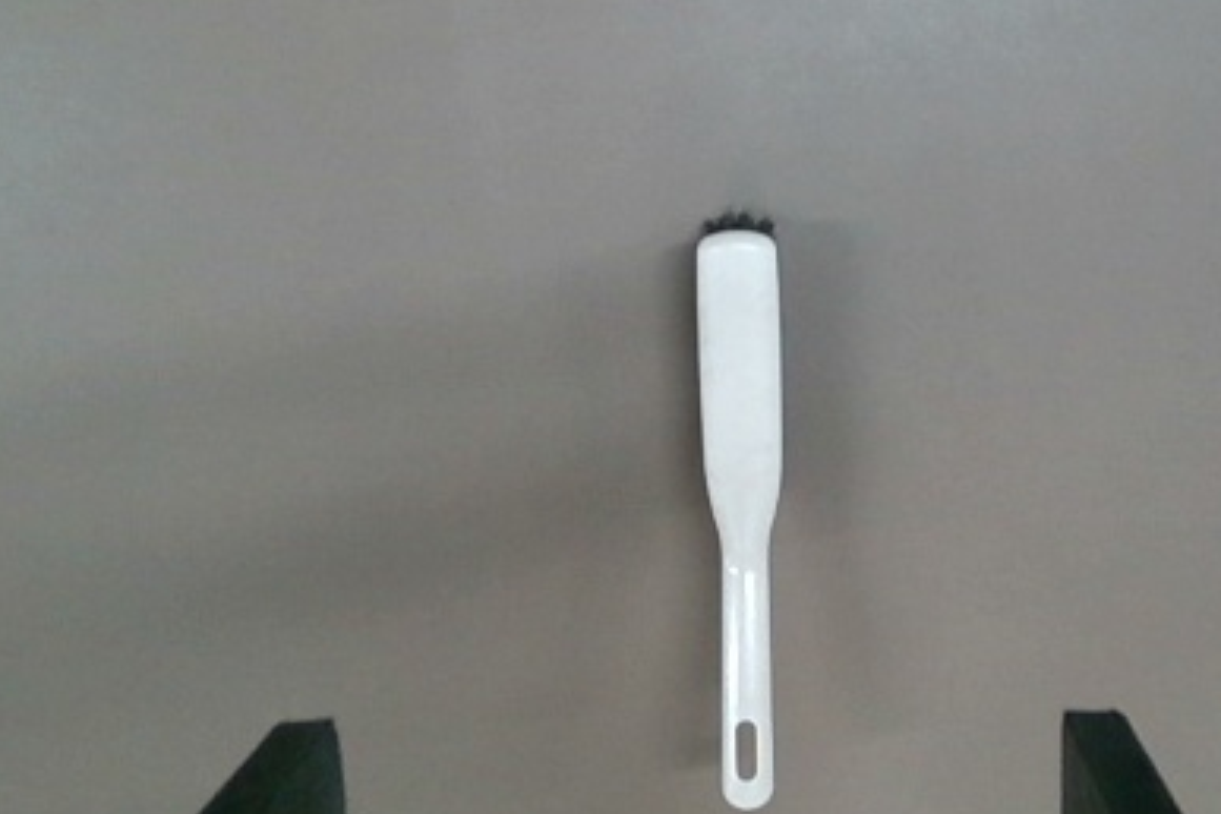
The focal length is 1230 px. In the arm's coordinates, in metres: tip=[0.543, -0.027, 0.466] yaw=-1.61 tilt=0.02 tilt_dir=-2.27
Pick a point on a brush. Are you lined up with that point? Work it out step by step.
Brush: at (743, 481)
Going straight down, the gripper lands at: (737, 302)
Gap right in the image ≈ 0.001 m
Gap up in the image ≈ -0.090 m
Image right, in the arm's axes = (cos(yaw), sin(yaw)) = (cos(-1.61), sin(-1.61)) = (-0.039, -0.999)
Image up, in the arm's axes = (-sin(yaw), cos(yaw)) = (0.999, -0.039)
Move = gap right * image right + gap up * image up = 0.001 * (-0.039, -0.999) + (-0.090) * (0.999, -0.039) = (-0.090, 0.003) m
Goal = tip + move = (0.543, -0.027) + (-0.090, 0.003) = (0.453, -0.024) m
Distance to move = sqrt((-0.090)^2 + 0.003^2) = 0.090 m
Lined up (within 0.02 m)? 0.090 >= 0.02, so no
